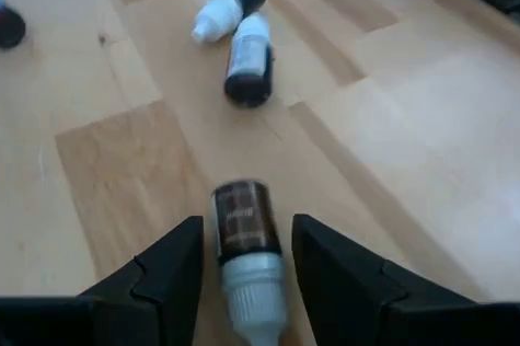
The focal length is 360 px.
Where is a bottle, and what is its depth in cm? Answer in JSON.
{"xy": [245, 239], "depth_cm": 9.6}
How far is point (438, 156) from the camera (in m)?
0.134
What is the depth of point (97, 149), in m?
0.133
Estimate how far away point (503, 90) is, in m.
0.155
